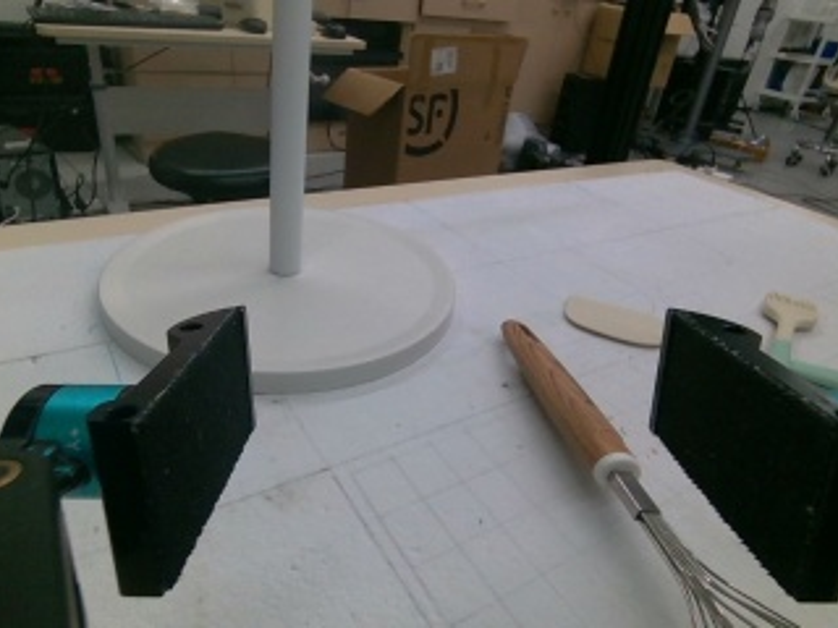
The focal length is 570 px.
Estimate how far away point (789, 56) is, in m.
4.699
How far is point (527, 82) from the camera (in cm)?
322.6
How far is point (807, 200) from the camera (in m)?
2.921
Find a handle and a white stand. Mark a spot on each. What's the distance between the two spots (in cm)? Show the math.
Handle: at (595, 443), depth ≈ 22.4 cm
White stand: at (349, 312), depth ≈ 31.5 cm
Difference across the image ≈ 11.7 cm
Depth difference = 31.5 - 22.4 = 9.1 cm
Total distance = sqrt(difference across the image^2 + depth difference^2) = sqrt(11.7^2 + 9.1^2) = 14.8 cm
